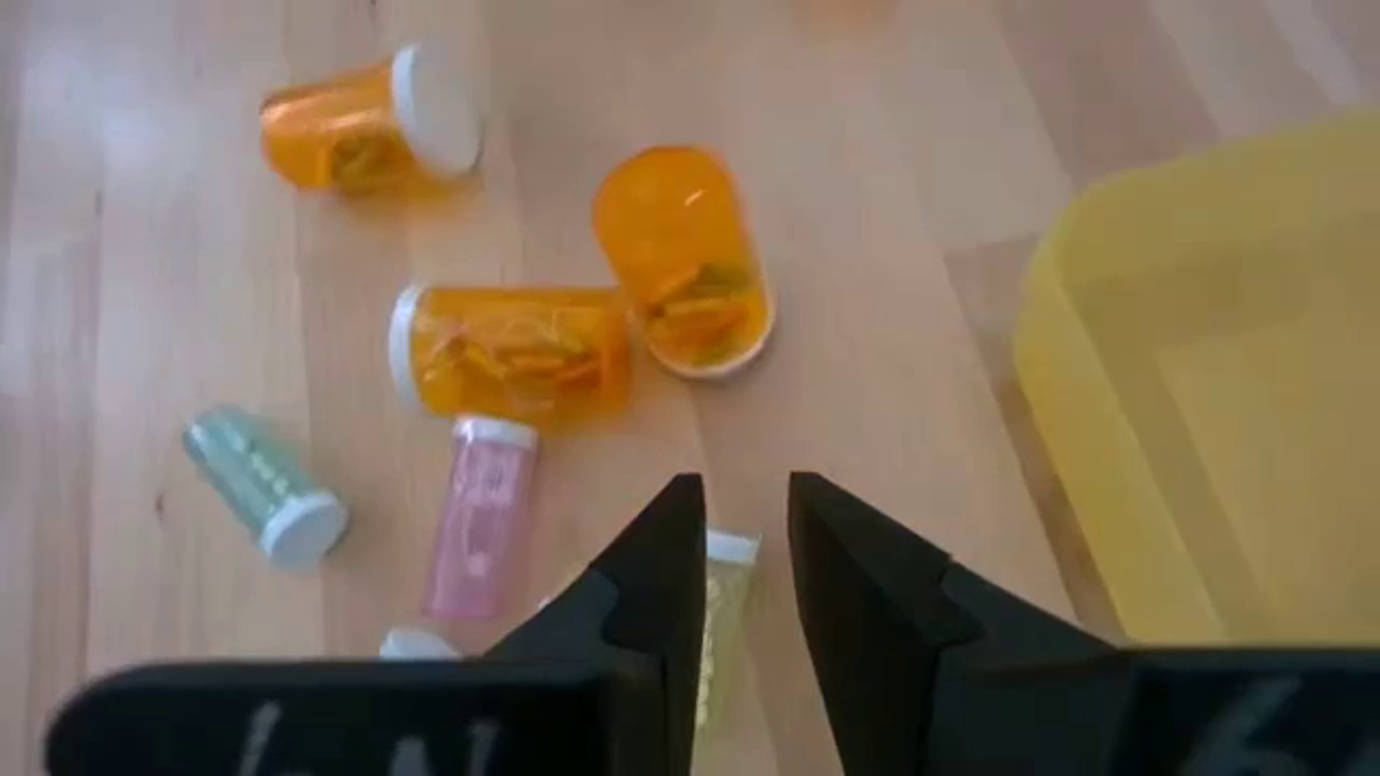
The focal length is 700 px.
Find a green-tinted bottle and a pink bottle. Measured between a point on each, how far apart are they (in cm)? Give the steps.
Green-tinted bottle: pixel (261, 486), depth ≈ 22.8 cm
Pink bottle: pixel (477, 518), depth ≈ 22.0 cm
Gap in the image plane ≈ 7.4 cm
Depth gap = 22.8 - 22.0 = 0.8 cm
Distance = sqrt(gap in the image plane^2 + depth gap^2) = sqrt(7.4^2 + 0.8^2) = 7.4 cm
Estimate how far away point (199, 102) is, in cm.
30.7
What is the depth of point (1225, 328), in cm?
20.8
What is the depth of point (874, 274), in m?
0.232
